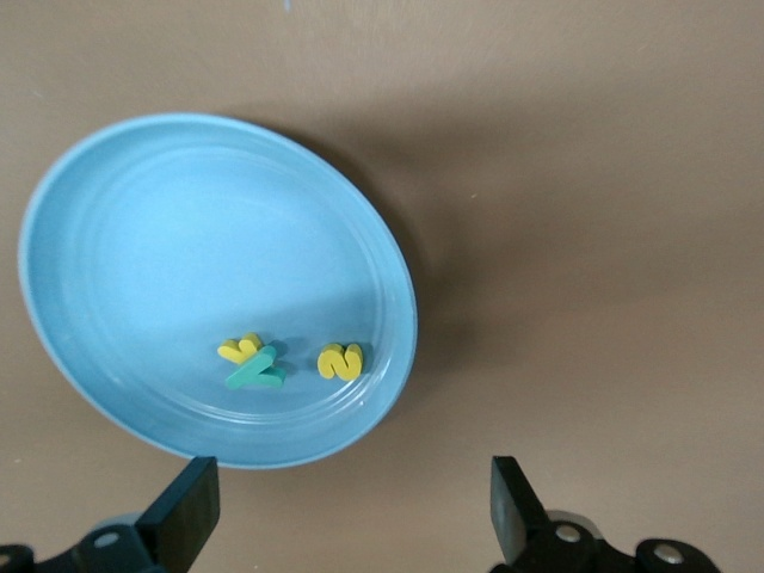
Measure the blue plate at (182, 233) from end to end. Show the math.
Actual size ≈ 19.6 cm
Endpoints: (39, 188), (398, 393)
Size in the image = √((398 - 39)² + (393 - 188)²) = 413 px
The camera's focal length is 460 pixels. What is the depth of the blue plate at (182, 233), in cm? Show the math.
Depth = focal length · actual size / size in the image = 460 · 19.6 / 413 = 21.8 cm
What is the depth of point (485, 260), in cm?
23.9
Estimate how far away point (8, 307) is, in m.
0.262
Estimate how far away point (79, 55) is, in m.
0.205
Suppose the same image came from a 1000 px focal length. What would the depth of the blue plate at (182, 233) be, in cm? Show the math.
Depth = focal length · actual size / size in the image = 1000 · 19.6 / 413 = 47.5 cm
